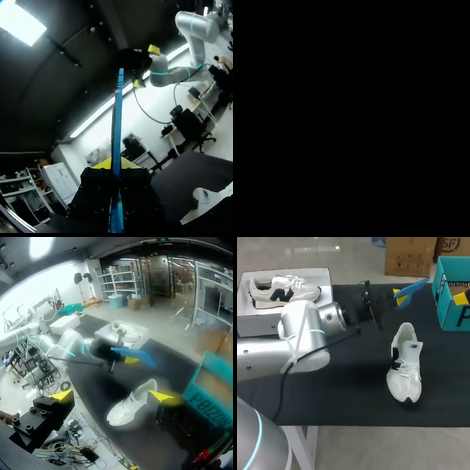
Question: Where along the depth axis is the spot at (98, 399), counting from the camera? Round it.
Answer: 53cm.

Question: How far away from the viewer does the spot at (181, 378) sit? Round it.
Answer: 52cm.

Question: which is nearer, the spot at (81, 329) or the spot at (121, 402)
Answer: The spot at (121, 402).

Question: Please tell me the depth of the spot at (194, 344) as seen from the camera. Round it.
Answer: 174cm.

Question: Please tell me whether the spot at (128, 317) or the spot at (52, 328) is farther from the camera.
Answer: The spot at (128, 317).

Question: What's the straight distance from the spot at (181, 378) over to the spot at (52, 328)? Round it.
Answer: 156cm.

